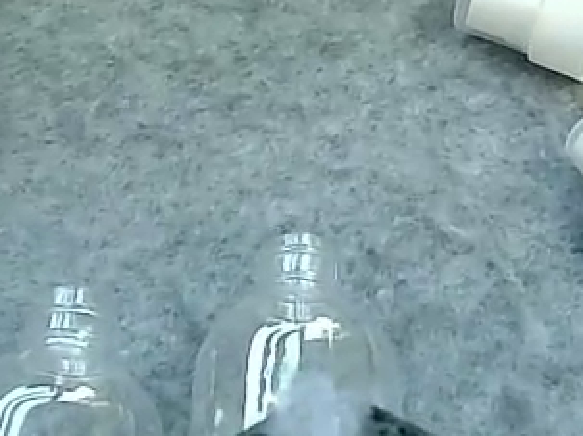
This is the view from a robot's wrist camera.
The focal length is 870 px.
- Tell me how far into the scene the grey counter at (22, 72) sits, measured from the camera. Give it in centimetres. Round it.
- The camera sees the grey counter at (22, 72) at a depth of 25 cm.
- What's the camera depth reading for the spot at pixel (518, 394)? Give it in centimetres. Round it.
- Measured from the camera, the spot at pixel (518, 394) is 19 cm away.
- Depth estimate for the spot at pixel (185, 329), please. Give it in centimetres. Round it.
- The depth of the spot at pixel (185, 329) is 20 cm.
- Which lies at a shorter distance from the camera: the spot at pixel (254, 183) or the spot at pixel (112, 394)?
- Of the spot at pixel (254, 183) and the spot at pixel (112, 394), the shallower in depth is the spot at pixel (112, 394).
- What distance is the spot at pixel (403, 89) from the camera at? Give it in centimetres. Round it.
- The camera is separated from the spot at pixel (403, 89) by 25 cm.
- For this image, determine the depth of the spot at pixel (258, 112). Give it in centimetres. Round it.
- In this image, the depth of the spot at pixel (258, 112) is roughly 24 cm.
- Depth to the spot at pixel (303, 150), please. Give it in centimetres. Round it.
- Seen from the camera, the spot at pixel (303, 150) lies at a depth of 23 cm.
- Length of the straight line joining the grey counter at (22, 72) and the spot at pixel (518, 394)? Give it in centimetres. Round it.
- Taking depth into account, the grey counter at (22, 72) and the spot at pixel (518, 394) are 16 cm apart.
